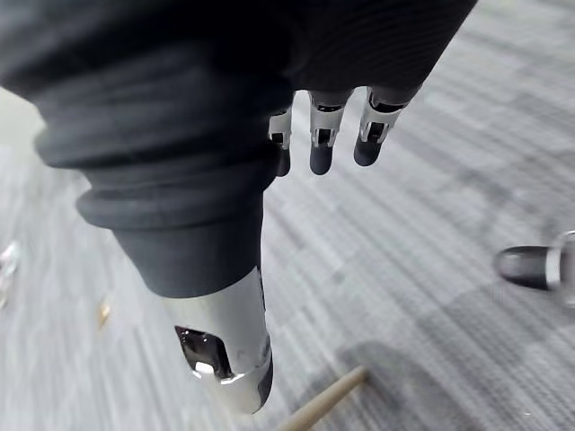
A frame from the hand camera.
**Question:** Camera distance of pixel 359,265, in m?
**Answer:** 0.647

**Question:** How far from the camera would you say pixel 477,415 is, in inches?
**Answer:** 19.1

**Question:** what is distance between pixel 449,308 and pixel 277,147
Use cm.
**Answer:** 61.1

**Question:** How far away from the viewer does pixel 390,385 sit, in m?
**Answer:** 0.565

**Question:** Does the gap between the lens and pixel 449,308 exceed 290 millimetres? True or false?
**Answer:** true

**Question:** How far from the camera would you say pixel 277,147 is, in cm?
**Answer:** 6.1

